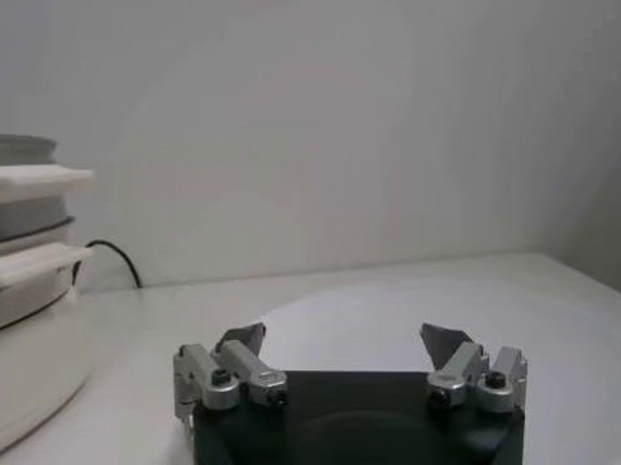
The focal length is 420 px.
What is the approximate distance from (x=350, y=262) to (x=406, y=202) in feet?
0.42

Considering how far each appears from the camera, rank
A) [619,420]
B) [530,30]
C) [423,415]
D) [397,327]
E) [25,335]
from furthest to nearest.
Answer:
[530,30], [397,327], [25,335], [619,420], [423,415]

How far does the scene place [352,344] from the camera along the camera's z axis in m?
0.40

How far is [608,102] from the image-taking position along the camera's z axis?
23.41 inches

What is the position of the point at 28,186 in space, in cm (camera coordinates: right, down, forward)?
(-18.6, -3.0, 27.8)

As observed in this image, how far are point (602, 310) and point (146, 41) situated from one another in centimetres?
67.2

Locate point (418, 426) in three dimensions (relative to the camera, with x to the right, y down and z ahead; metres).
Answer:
(0.034, 0.061, 0.129)

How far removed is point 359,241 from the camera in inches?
25.65

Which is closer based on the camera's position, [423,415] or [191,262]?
[423,415]

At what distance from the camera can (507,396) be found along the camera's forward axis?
13.7cm

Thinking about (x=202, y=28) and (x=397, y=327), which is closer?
(x=397, y=327)

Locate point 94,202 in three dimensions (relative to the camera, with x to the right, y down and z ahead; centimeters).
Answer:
(-33.7, -4.6, 65.6)

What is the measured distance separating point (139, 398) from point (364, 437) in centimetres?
29.3

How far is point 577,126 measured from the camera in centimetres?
60.4

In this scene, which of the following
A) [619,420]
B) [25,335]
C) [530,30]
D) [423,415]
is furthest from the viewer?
[530,30]

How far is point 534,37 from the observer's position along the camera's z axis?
1.899ft

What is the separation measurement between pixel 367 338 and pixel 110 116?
19.97 inches

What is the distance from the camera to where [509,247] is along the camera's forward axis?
645mm

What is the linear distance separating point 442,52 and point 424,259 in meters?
0.31

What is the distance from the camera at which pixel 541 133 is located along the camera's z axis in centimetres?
60.7

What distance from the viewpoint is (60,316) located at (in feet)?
1.14

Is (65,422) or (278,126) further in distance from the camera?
(278,126)

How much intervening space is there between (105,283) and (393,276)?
461mm
